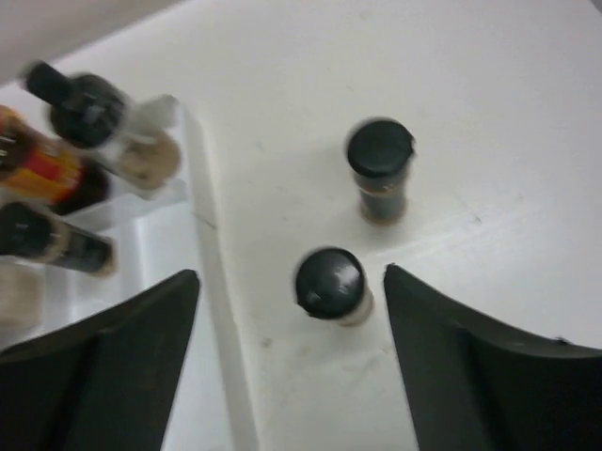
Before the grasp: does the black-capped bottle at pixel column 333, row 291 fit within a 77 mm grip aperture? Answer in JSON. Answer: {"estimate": true}
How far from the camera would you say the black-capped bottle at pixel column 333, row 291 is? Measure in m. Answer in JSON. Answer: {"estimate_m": 0.194}
